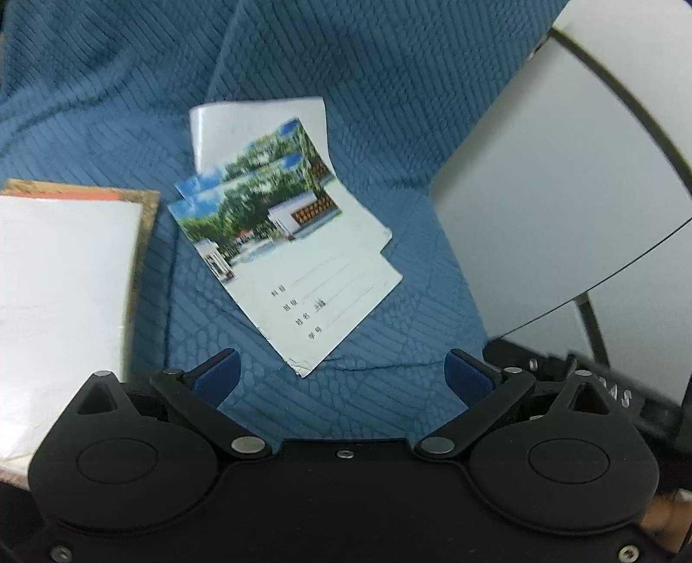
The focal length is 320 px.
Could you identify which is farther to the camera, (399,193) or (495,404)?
(399,193)

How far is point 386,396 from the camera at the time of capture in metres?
0.286

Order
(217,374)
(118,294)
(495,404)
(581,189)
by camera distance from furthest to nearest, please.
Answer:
(581,189) > (118,294) > (217,374) > (495,404)

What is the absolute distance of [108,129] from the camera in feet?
0.917

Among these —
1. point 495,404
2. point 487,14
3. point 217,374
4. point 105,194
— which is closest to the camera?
point 495,404

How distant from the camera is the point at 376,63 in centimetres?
33.3

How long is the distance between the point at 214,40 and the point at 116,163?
17.2 cm

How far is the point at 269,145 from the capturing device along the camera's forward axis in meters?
0.359

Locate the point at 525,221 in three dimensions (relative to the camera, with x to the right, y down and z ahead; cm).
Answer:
(28.4, -8.3, 44.6)

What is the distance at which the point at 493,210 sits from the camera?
0.498m

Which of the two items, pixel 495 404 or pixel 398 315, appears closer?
pixel 495 404

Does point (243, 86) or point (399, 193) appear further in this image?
point (399, 193)

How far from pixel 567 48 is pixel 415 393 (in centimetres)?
56.3

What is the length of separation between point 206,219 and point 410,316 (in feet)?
0.769

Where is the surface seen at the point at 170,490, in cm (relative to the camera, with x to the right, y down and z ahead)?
(-3.1, 3.8, 4.1)

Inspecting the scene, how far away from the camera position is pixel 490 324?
0.486 m

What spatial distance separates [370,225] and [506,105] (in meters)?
0.345

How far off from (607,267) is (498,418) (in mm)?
417

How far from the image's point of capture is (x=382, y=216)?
416mm

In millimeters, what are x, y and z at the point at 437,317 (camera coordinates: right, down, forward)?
(111, 51, 372)

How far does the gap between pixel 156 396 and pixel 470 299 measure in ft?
1.363

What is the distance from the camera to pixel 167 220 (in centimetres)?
26.8

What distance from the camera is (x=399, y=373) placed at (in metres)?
0.306
